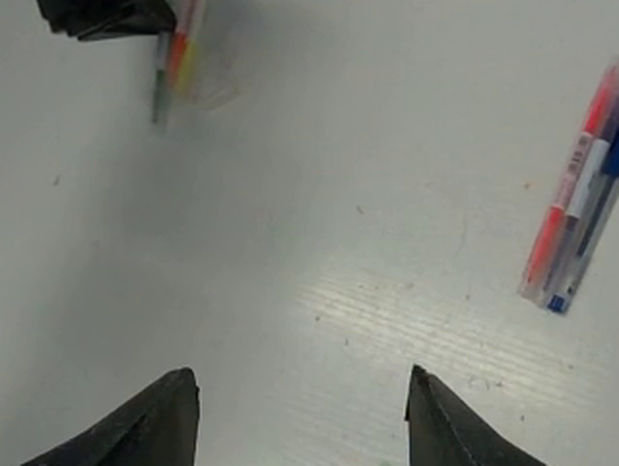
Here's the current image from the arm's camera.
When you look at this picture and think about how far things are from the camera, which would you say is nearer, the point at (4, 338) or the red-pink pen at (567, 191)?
The red-pink pen at (567, 191) is nearer.
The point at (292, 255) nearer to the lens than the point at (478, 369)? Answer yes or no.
No.
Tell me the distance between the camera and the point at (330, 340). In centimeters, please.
Its depth is about 48 cm.
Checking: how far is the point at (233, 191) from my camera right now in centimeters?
Looks like 55 cm.
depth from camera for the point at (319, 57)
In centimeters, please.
Estimated at 56 cm.
